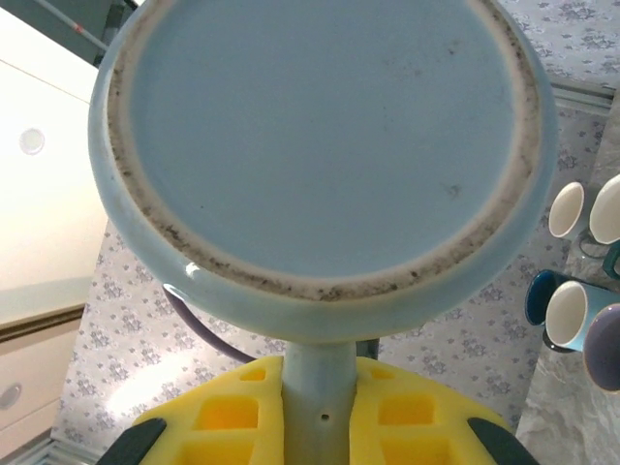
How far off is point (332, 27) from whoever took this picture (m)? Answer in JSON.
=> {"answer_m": 0.089}
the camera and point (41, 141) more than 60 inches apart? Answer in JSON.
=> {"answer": true}
